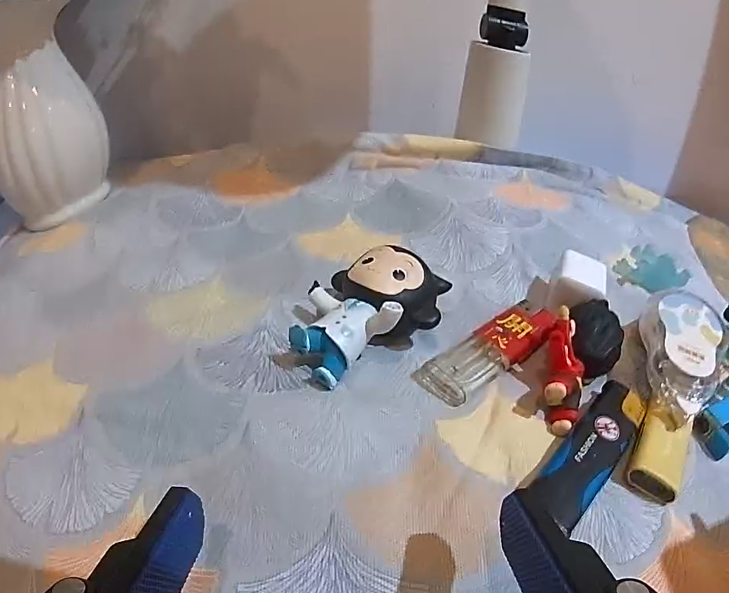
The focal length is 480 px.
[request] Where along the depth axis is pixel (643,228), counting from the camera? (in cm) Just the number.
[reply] 31.6
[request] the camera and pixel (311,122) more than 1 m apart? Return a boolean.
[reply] False
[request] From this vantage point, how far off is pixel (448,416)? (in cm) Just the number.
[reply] 16.9
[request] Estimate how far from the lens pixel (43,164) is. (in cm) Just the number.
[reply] 25.0
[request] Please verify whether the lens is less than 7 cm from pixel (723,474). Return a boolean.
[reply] False
